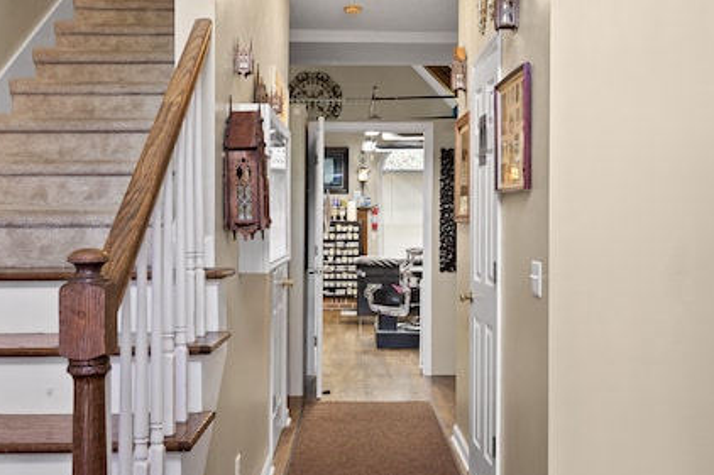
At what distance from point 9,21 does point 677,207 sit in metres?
2.87

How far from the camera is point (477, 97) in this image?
3.81m

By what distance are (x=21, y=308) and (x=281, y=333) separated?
2477mm

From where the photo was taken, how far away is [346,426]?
195 inches

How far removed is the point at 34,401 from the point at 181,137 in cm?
85

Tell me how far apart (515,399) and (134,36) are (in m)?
2.62

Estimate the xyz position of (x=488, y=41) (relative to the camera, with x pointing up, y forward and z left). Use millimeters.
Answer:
(937, 3482, -627)

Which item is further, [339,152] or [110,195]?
[339,152]

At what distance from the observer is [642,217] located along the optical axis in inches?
93.4

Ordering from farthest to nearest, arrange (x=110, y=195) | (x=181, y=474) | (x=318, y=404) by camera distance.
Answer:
1. (x=318, y=404)
2. (x=110, y=195)
3. (x=181, y=474)

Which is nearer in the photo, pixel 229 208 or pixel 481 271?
pixel 229 208

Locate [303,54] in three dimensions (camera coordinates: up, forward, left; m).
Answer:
(1.59, 6.40, 0.46)

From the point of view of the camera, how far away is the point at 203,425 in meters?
1.99

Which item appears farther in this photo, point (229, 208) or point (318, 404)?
point (318, 404)

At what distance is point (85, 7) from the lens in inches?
158

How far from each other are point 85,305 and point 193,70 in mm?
1003

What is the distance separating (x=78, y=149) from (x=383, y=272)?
6.71 metres

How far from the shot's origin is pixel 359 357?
7764mm

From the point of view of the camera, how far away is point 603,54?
2.36 m

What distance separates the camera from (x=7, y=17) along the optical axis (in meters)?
3.28

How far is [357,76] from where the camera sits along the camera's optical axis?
408 inches

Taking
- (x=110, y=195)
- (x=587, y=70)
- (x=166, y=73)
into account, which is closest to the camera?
(x=587, y=70)

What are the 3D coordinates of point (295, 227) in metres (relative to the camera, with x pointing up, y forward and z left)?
(0.08, 5.81, 0.48)
